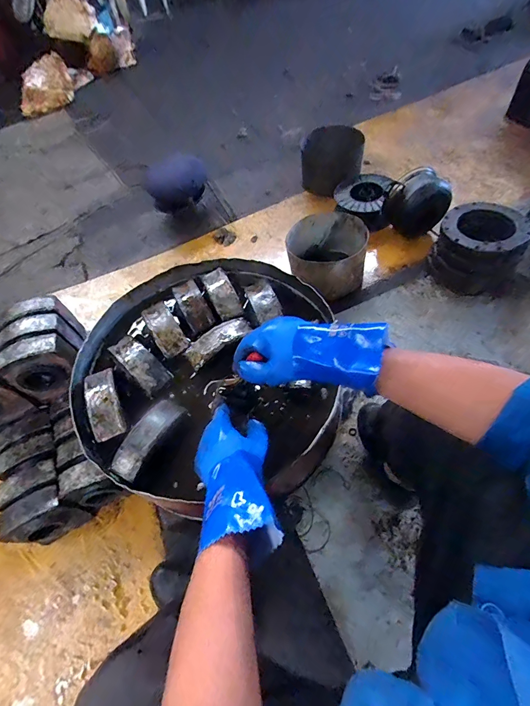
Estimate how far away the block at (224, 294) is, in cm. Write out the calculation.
Opposite edges: (210, 272), (235, 318)
Actual size ≈ 12.6 cm
Apparent size = sqrt((235 - 210)^2 + (318 - 272)^2) = 52 px
Focal length ≈ 340 px
Depth = focal length * actual size / apparent size = 340 * 12.6 / 52 = 82.4 cm
